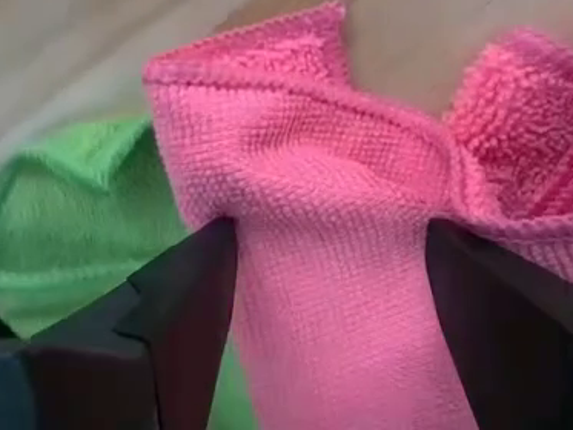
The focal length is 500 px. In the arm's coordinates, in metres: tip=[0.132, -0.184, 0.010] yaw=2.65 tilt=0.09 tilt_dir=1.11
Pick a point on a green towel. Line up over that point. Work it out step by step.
Green towel: at (76, 221)
Going straight down, the gripper lands at: (338, 244)
Error right in the image ~ -0.068 m
Error up in the image ~ -0.008 m (as if seen from straight overhead; perspective puts the point's pixel above the landing spot)
Image right, in the arm's axes = (cos(yaw), sin(yaw)) = (cos(2.65), sin(2.65)) = (-0.882, 0.472)
Image up, in the arm's axes = (-sin(yaw), cos(yaw)) = (-0.472, -0.882)
Move = error right * image right + error up * image up = -0.068 * (-0.882, 0.472) + (-0.008) * (-0.472, -0.882) = (0.064, -0.025) m
New position = tip + move = (0.132, -0.184) + (0.064, -0.025) = (0.196, -0.209) m
Length of the move = sqrt(0.064**2 + (-0.025)**2) = 0.069 m
Lined up before the move (within 0.02 m)? 0.069 >= 0.02, so no
